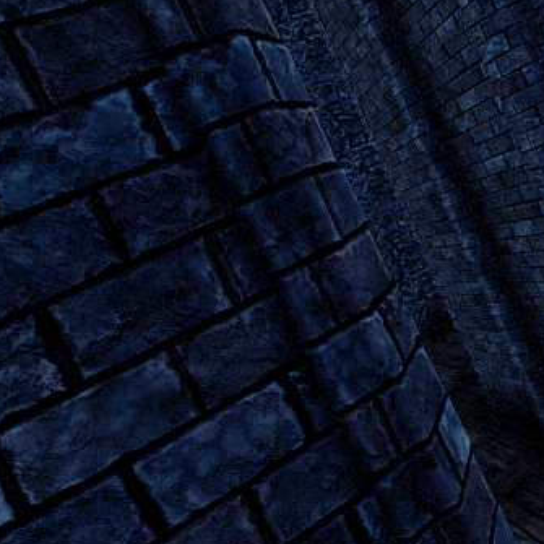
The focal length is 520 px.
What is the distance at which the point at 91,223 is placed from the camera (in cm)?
120

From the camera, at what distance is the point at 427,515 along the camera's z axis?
51.9 inches

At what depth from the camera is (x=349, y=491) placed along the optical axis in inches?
51.3

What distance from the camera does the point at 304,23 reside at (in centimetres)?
1207

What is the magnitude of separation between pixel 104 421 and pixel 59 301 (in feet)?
0.89

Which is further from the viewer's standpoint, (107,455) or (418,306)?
(418,306)

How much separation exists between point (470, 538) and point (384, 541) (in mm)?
235

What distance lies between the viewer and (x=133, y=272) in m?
1.22

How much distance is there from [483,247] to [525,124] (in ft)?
5.98

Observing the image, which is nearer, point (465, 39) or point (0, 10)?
point (0, 10)

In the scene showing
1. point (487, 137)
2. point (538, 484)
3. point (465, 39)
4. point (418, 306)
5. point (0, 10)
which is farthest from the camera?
point (418, 306)

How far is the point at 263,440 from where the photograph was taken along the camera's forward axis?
4.15ft

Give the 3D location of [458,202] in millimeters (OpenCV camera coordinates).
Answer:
(2273, -846, 5963)

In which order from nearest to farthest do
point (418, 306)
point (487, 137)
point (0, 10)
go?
1. point (0, 10)
2. point (487, 137)
3. point (418, 306)

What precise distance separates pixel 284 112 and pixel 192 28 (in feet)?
0.93

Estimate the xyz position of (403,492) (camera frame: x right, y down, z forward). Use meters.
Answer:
(0.34, 0.55, 1.30)

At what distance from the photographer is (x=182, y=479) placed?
1.23 m

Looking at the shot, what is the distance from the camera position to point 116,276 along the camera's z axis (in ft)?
3.96

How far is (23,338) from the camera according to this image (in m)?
1.17

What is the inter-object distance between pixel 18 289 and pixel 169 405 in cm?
39

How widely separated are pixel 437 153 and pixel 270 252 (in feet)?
17.2

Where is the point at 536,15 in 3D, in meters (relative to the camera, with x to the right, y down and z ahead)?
(2.85, -2.77, 5.06)

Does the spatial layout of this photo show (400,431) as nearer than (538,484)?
Yes
